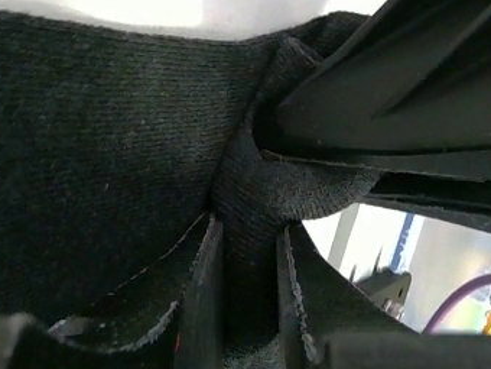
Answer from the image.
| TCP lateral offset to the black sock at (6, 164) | 38 millimeters to the left. |
